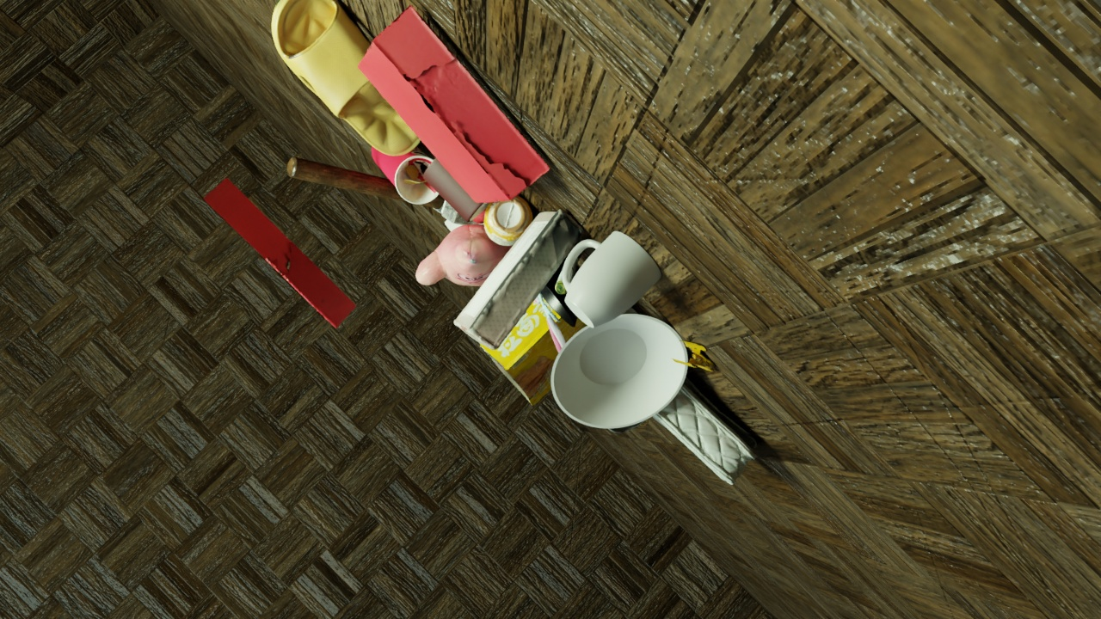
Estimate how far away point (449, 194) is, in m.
1.006
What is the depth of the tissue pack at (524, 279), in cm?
95.7
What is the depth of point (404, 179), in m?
1.173
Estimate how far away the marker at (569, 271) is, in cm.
94.3
